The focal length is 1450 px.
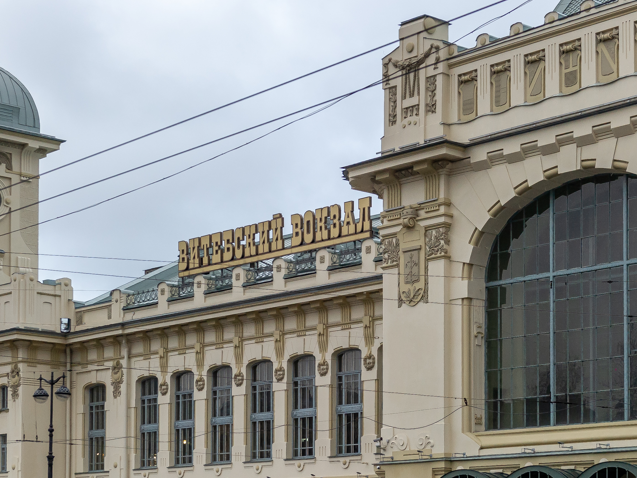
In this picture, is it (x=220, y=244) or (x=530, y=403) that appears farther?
(x=220, y=244)

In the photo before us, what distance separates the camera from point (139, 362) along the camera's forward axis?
60.7 m

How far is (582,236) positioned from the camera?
3965cm

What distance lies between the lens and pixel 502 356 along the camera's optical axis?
41586 millimetres

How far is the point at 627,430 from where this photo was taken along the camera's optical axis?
122 feet

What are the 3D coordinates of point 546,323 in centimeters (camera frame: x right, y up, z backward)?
(635, -234, -4045)

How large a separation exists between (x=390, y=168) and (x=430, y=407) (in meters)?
7.20

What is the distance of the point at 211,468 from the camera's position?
5606cm

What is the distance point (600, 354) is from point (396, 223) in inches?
321

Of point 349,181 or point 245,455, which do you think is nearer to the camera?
point 349,181

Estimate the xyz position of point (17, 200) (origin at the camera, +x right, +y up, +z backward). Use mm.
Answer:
(-14815, 1880, -71772)

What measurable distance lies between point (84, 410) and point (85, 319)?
415cm

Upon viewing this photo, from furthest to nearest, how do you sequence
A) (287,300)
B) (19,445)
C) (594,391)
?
1. (19,445)
2. (287,300)
3. (594,391)

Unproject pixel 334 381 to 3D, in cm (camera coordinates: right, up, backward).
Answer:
(57, -508, -5194)

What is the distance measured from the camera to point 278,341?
54.3 m

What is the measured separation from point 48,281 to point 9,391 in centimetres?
534

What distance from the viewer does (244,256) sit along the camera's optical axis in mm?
57160

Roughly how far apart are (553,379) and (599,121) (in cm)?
715

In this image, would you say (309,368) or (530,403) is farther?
(309,368)

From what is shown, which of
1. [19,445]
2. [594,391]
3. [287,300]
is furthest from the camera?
[19,445]

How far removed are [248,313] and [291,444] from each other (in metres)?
5.36

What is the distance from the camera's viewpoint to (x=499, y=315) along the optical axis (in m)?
41.8

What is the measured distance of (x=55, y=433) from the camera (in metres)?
62.6
